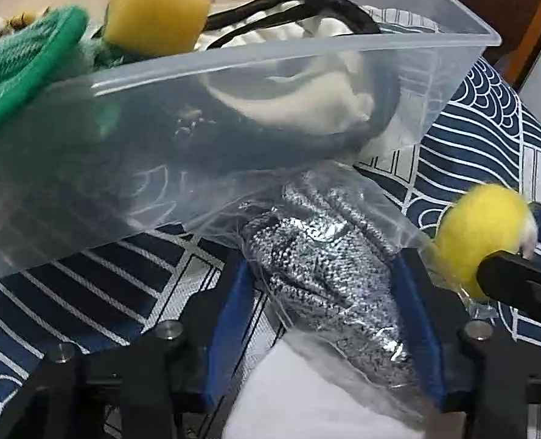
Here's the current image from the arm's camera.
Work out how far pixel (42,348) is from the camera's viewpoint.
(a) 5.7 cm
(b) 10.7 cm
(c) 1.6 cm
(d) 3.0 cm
(b)
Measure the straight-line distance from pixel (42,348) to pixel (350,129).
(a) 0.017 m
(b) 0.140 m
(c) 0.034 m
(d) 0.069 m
(b)
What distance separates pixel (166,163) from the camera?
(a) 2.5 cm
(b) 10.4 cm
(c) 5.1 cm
(b)
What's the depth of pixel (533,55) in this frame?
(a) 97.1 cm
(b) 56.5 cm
(a)
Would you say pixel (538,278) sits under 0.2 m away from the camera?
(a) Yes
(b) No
(a)
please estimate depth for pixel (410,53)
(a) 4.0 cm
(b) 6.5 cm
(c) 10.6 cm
(c)
